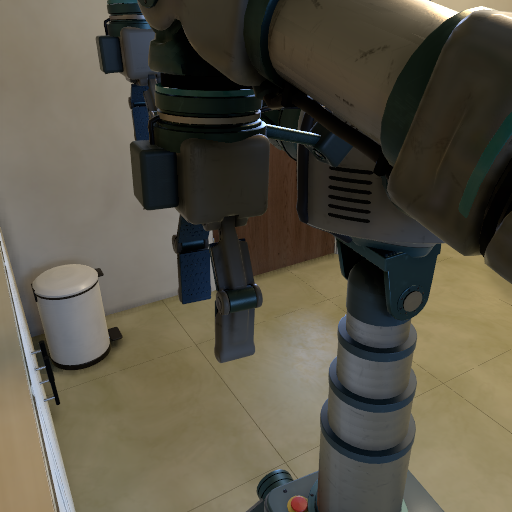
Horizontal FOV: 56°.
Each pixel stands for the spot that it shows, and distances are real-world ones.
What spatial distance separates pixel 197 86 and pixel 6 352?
0.595 metres

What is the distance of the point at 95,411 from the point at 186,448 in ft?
1.303

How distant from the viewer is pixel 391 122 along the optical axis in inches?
5.87

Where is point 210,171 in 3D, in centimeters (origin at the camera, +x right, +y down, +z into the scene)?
(-2.5, -4.7, 26.8)

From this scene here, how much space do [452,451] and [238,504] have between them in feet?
2.346

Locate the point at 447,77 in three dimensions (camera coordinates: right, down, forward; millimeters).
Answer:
(51, -47, 127)

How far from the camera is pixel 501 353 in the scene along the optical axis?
6.582 feet

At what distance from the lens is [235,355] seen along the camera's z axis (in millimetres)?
312

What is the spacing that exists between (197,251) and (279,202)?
218.9 centimetres

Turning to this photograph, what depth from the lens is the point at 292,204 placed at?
8.466 ft

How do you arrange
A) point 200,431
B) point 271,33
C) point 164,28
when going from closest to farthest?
point 271,33, point 164,28, point 200,431

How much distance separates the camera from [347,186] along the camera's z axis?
21.51 inches

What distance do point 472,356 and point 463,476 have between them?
0.635m

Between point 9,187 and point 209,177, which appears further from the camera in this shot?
point 9,187

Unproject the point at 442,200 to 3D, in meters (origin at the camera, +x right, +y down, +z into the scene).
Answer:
(0.052, -0.016, 0.135)

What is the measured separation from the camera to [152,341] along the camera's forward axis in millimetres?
2131

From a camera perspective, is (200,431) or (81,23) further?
(81,23)

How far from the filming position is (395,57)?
149 millimetres

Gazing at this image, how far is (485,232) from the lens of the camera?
0.426 feet

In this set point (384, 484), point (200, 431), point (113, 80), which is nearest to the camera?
point (384, 484)

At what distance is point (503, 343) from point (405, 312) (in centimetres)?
167.1

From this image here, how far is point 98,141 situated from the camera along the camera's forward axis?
200.1 centimetres

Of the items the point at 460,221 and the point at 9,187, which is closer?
the point at 460,221
